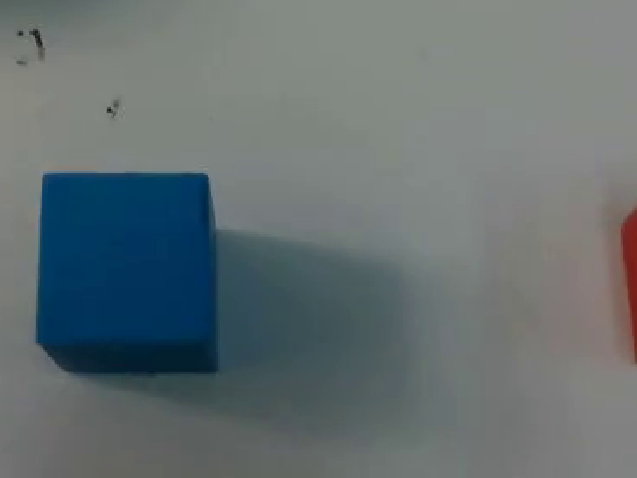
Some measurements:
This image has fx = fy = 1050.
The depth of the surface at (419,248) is 35.5 centimeters.
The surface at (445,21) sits 38.4 centimeters from the camera.
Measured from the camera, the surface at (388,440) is 33.4 centimeters away.
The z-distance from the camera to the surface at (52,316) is 29.4 centimeters.
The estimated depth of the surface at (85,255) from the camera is 30.0 centimeters.
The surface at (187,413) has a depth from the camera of 33.4 centimeters.
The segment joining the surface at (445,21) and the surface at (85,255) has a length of 16.1 centimeters.
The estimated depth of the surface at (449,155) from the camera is 36.7 centimeters.
